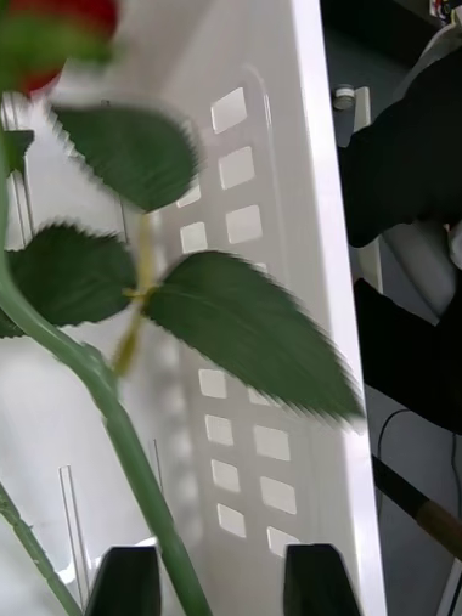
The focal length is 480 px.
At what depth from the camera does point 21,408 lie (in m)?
0.213

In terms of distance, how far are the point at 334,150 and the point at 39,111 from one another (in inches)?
5.50

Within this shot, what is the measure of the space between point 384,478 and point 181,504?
0.582 m

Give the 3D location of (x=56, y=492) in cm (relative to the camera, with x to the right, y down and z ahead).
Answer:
(-8.3, 8.8, 22.0)

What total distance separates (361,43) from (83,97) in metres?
1.304

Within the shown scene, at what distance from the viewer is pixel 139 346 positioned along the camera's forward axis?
0.791 ft

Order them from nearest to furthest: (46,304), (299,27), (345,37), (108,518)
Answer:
(46,304) → (299,27) → (108,518) → (345,37)

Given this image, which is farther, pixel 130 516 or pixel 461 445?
pixel 461 445

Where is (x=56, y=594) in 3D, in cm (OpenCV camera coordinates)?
(-8.2, 13.6, 21.7)

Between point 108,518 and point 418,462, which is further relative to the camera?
point 418,462

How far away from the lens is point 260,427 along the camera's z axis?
221mm

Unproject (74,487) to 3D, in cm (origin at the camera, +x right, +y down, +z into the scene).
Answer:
(-7.5, 8.7, 22.4)

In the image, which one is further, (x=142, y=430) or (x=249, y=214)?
(x=142, y=430)

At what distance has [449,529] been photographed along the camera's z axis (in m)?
0.647

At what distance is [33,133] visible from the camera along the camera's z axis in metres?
0.208

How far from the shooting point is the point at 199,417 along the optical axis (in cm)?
25.5

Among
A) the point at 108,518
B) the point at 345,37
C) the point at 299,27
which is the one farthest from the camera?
the point at 345,37

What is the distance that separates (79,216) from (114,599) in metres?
0.186

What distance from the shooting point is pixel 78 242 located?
0.455 feet

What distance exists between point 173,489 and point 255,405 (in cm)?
7.4

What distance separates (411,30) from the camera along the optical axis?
1.293 m

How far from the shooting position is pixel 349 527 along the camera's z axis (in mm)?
188

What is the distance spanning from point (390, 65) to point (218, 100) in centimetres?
137.3
